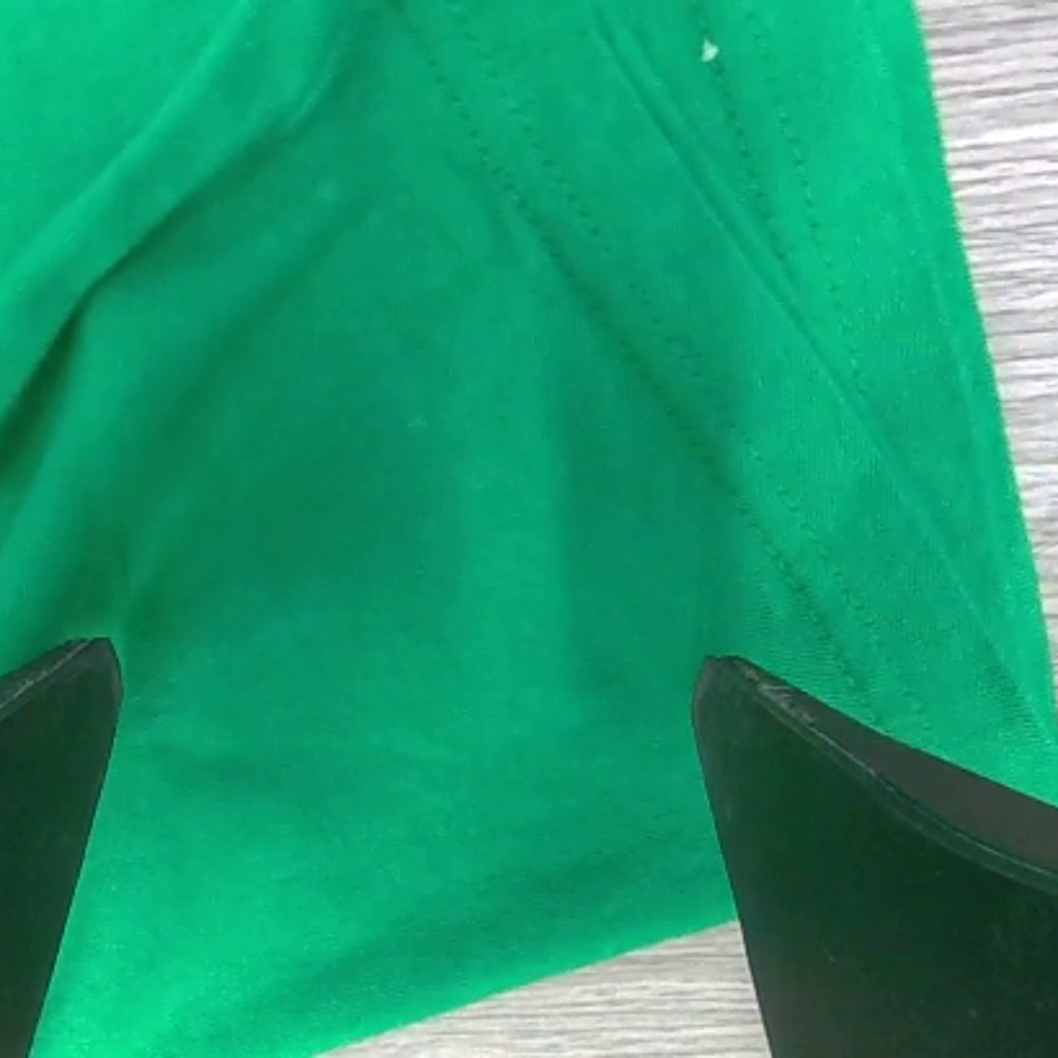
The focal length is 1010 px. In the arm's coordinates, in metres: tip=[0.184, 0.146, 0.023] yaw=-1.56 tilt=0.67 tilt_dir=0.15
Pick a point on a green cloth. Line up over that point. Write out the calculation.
Green cloth: at (442, 341)
Where the gripper would land: (408, 660)
Offset right in the image: about 0.005 m
Offset up in the image: about 0.049 m
Image right, in the arm's axes = (cos(yaw), sin(yaw)) = (cos(-1.56), sin(-1.56)) = (0.011, -1.000)
Image up, in the arm's axes = (-sin(yaw), cos(yaw)) = (1.000, 0.011)
Move = offset right * image right + offset up * image up = 0.005 * (0.011, -1.000) + 0.049 * (1.000, 0.011) = (0.049, -0.004) m
Target = tip + move = (0.184, 0.146) + (0.049, -0.004) = (0.233, 0.142) m
Length of the move = sqrt(0.049^2 + (-0.004)^2) = 0.049 m
Lined up already (within 0.02 m)? 0.049 >= 0.02, so no
